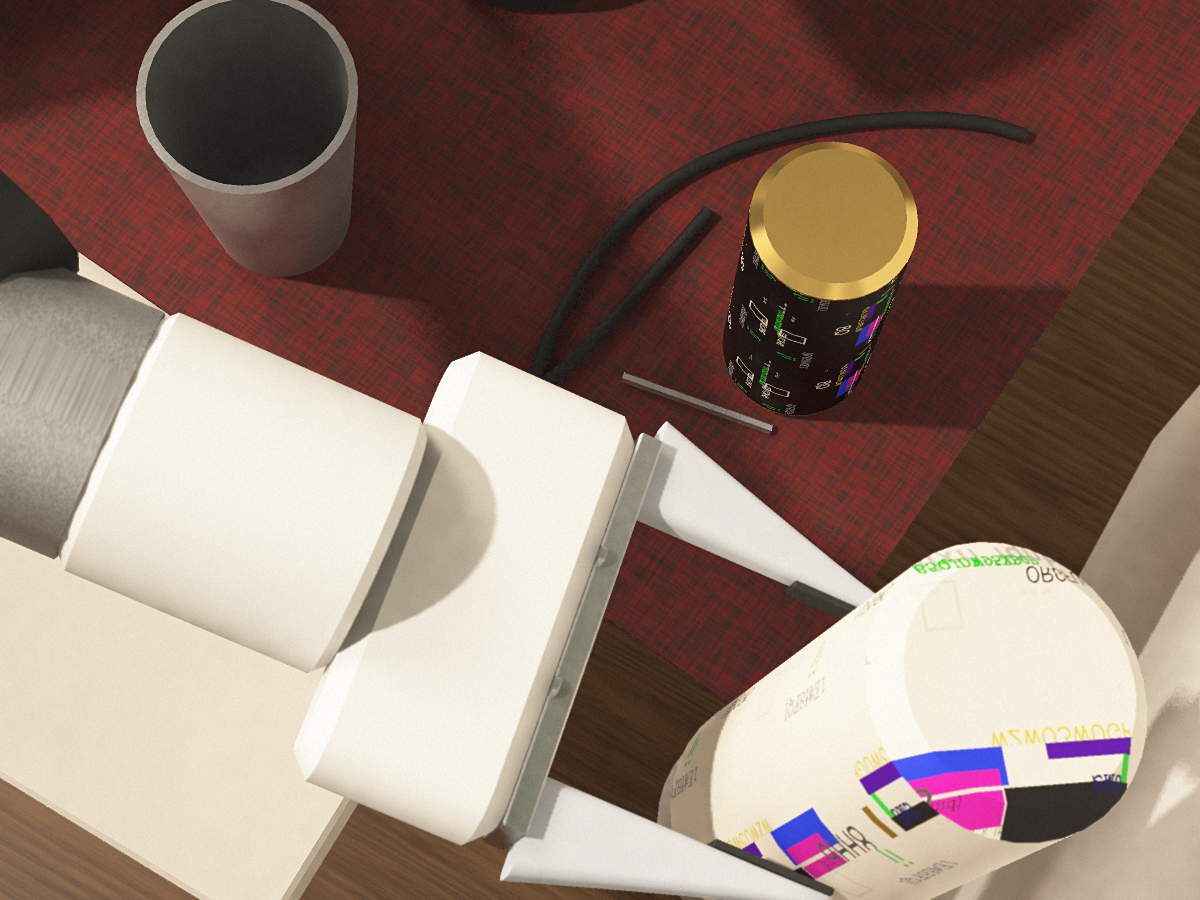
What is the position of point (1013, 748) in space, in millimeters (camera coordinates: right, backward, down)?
(86, -511, 62)

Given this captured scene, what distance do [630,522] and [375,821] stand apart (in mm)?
999

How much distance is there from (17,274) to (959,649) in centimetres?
21.7

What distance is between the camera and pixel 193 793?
0.854m

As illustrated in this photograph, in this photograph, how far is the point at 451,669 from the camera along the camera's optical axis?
0.548 meters

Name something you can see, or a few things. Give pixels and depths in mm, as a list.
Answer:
- can [816, 275]: 764 mm
- cup [256, 127]: 892 mm

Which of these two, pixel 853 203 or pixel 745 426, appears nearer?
pixel 853 203

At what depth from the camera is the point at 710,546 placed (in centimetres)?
59.1

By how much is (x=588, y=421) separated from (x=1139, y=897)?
252 millimetres

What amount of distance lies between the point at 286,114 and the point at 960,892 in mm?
556

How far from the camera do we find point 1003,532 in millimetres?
1600

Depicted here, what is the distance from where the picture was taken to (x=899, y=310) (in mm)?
904

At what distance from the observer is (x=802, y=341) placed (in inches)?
31.81

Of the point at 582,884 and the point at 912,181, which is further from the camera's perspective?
the point at 912,181

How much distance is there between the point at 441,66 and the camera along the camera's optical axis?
3.040 ft

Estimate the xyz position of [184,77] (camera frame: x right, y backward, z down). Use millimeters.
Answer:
(-141, -836, -126)

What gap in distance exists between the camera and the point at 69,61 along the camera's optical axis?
36.39 inches

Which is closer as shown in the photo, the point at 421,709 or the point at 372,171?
the point at 421,709
